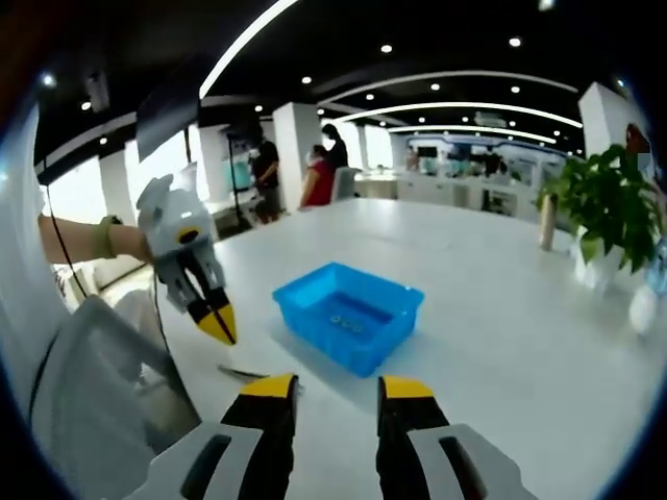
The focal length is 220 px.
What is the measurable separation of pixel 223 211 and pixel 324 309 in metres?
2.04

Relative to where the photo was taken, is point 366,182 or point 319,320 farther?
point 366,182

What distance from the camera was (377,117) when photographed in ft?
14.89

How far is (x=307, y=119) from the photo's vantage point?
3.63m

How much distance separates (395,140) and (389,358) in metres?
5.97

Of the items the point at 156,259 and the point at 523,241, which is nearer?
the point at 156,259

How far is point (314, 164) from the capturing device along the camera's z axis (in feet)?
6.04

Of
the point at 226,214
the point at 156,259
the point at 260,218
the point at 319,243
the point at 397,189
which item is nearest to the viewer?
the point at 156,259

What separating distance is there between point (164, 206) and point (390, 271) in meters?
0.39

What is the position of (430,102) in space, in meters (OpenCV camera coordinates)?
(2.054, -3.598, 3.487)

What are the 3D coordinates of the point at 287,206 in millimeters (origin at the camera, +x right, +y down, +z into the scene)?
(-1059, -1317, 4560)

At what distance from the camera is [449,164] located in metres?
4.35

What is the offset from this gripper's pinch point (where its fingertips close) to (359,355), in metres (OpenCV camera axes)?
(0.018, 0.023, 0.076)

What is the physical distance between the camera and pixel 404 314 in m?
0.23

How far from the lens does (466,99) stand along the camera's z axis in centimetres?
293.6

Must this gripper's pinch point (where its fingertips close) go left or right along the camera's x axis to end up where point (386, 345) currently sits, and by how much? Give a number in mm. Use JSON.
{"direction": "right", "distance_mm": 49}

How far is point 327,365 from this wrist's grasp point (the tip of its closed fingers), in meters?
0.13

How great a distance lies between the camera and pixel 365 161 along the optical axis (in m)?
4.94

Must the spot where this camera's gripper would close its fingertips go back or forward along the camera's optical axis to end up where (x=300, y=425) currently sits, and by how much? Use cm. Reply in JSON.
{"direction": "forward", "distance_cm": 4.5}

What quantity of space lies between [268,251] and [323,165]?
4.922 ft

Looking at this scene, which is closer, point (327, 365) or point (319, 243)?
point (327, 365)

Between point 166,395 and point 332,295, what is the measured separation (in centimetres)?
30.3

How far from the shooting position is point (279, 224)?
89.3 centimetres

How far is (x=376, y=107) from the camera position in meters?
4.14

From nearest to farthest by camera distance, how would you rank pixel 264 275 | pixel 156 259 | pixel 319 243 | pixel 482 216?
pixel 156 259, pixel 264 275, pixel 319 243, pixel 482 216

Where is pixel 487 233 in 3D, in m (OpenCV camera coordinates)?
(0.486, -0.110, 0.589)

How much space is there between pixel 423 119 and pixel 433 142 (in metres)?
0.76
